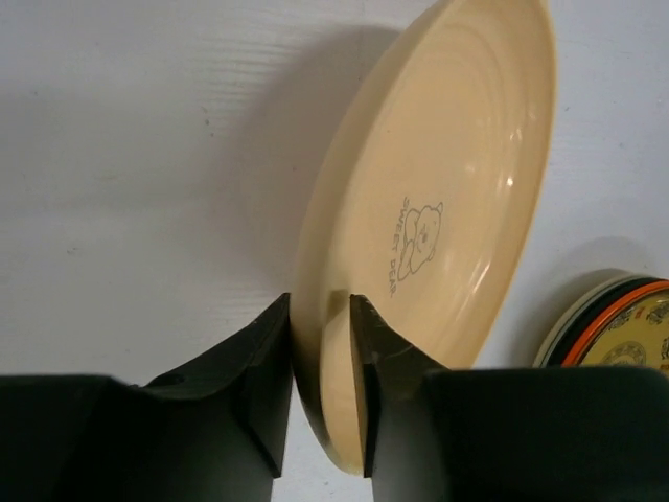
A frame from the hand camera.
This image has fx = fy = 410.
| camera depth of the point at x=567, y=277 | 28.4 cm |
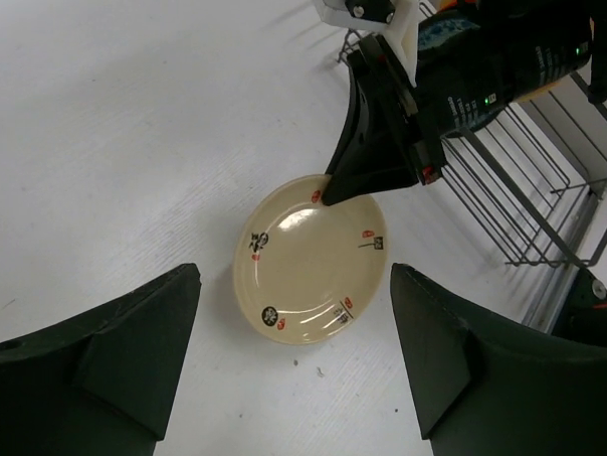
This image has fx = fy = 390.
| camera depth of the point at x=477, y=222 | 53.9 cm |
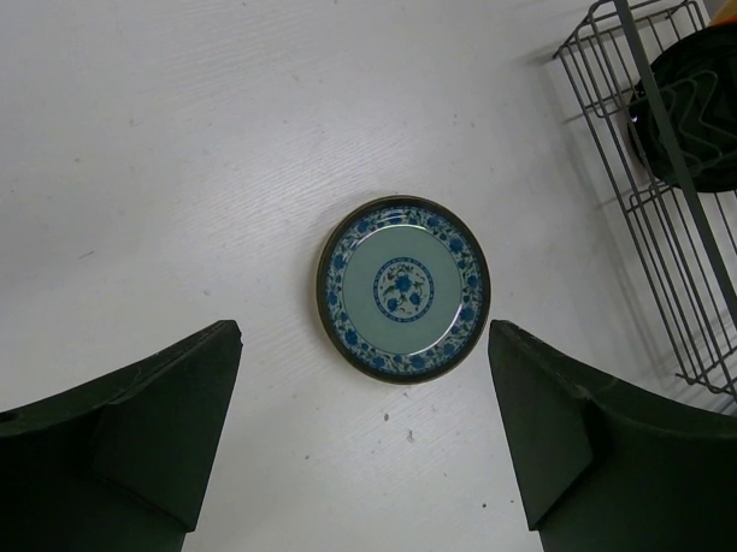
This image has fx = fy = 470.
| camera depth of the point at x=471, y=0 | 43.7 cm |
